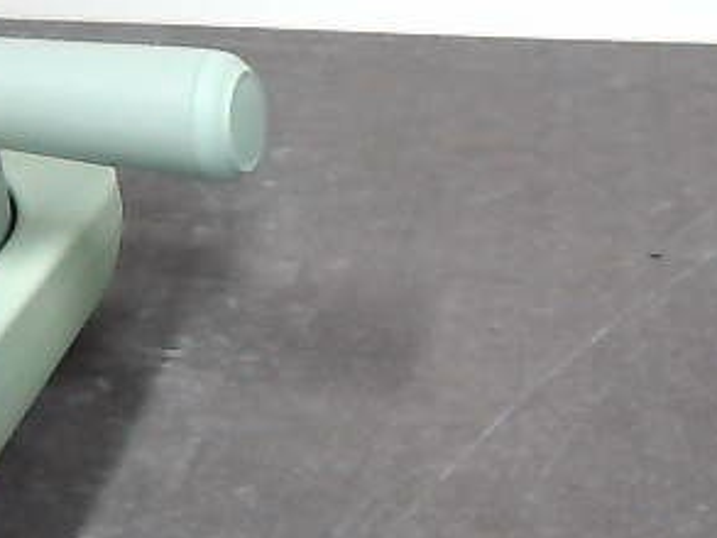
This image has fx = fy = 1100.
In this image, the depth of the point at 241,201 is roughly 0.497 meters.
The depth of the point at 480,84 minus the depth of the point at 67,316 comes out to 0.289 meters.
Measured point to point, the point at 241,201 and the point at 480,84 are 0.194 meters apart.
